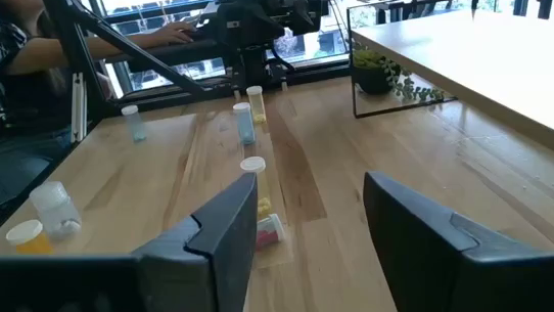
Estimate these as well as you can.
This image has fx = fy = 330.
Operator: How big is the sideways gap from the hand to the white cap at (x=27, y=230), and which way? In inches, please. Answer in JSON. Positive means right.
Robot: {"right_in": -9.8}
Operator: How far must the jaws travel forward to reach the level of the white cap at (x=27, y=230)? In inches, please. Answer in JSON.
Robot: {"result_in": 6.1}
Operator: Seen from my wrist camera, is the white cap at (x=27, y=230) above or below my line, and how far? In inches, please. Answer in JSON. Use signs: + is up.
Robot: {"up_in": -5.5}
